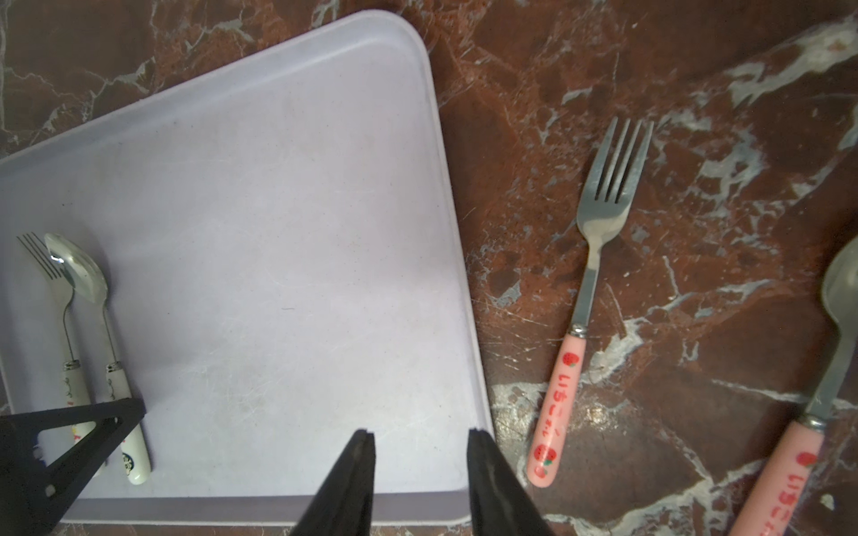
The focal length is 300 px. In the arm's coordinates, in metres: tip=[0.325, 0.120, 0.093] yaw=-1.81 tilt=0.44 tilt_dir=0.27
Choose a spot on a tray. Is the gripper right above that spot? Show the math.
Tray: at (278, 186)
Spot straight below the gripper: (455, 351)
Error right in the image ≈ -0.114 m
Error up in the image ≈ 0.092 m
Image right, in the arm's axes = (cos(yaw), sin(yaw)) = (cos(-1.81), sin(-1.81)) = (-0.237, -0.972)
Image up, in the arm's axes = (-sin(yaw), cos(yaw)) = (0.972, -0.237)
Move = error right × image right + error up × image up = -0.114 × (-0.237, -0.972) + 0.092 × (0.972, -0.237) = (0.116, 0.089) m
Target = tip + move = (0.325, 0.120) + (0.116, 0.089) = (0.441, 0.209) m
Distance to move = √(0.116² + 0.089²) = 0.146 m
Lined up (within 0.02 m)? 0.146 ≥ 0.02, so no
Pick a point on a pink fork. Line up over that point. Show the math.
Pink fork: at (587, 292)
Spot straight below the gripper: (455, 351)
Error right in the image ≈ 0.068 m
Error up in the image ≈ 0.035 m
Image right, in the arm's axes = (cos(yaw), sin(yaw)) = (cos(-1.81), sin(-1.81)) = (-0.237, -0.972)
Image up, in the arm's axes = (-sin(yaw), cos(yaw)) = (0.972, -0.237)
Move = error right × image right + error up × image up = 0.068 × (-0.237, -0.972) + 0.035 × (0.972, -0.237) = (0.018, -0.074) m
Target = tip + move = (0.325, 0.120) + (0.018, -0.074) = (0.343, 0.046) m
Distance to move = √(0.018² + (-0.074)²) = 0.076 m
Lined up before moving (within 0.02 m)? 0.076 ≥ 0.02, so no
